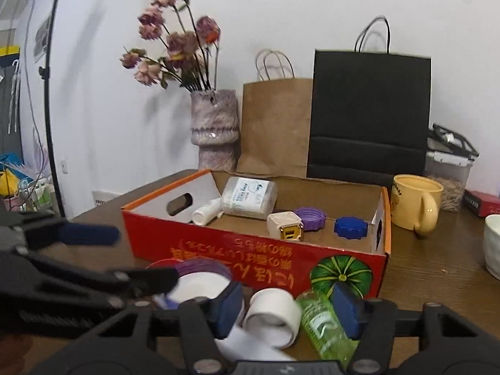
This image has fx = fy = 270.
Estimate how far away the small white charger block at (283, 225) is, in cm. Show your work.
Physical size: about 5.3 cm
Opposite edges: (267, 225), (303, 225)
Size in pixels = 303 - 267 = 36 px
Depth = focal length * physical size / size in pixels = 270 * 5.3 / 36 = 39.8 cm
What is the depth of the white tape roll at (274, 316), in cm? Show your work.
Physical size: about 4.3 cm
Opposite edges: (249, 308), (299, 325)
Size in pixels = sqrt((299 - 249)^2 + (325 - 308)^2) = 53 px
Depth = focal length * physical size / size in pixels = 270 * 4.3 / 53 = 21.9 cm
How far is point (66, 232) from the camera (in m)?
0.156
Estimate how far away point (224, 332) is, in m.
0.095
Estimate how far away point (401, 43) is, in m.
0.505
